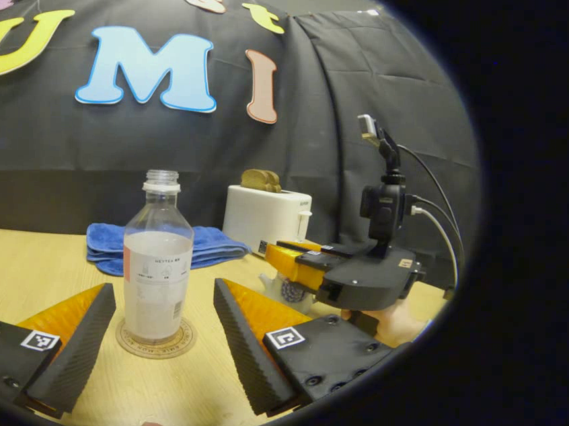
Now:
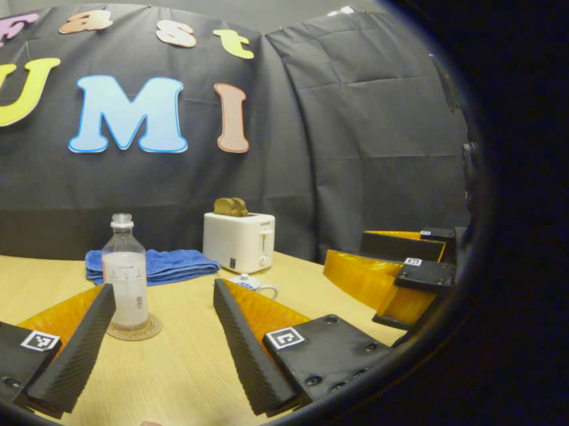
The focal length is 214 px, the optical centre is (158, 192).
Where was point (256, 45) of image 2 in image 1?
[285, 23]
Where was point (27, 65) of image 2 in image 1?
[37, 17]
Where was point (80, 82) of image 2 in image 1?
[95, 32]
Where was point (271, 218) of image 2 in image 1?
[308, 198]
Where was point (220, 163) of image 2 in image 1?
[246, 132]
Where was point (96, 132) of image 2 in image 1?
[110, 81]
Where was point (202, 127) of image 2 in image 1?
[231, 90]
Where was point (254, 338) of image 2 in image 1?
on the gripper
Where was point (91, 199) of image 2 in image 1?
[97, 159]
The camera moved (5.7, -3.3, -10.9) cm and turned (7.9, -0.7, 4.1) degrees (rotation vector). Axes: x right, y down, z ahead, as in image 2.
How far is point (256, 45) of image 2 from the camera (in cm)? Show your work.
Match in image 1: (285, 23)
Lens distortion: too large to triangulate
Estimated depth ≈ 85.6 cm
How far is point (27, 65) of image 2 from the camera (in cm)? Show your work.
Match in image 1: (37, 17)
Lens distortion: too large to triangulate
Estimated depth ≈ 60.3 cm
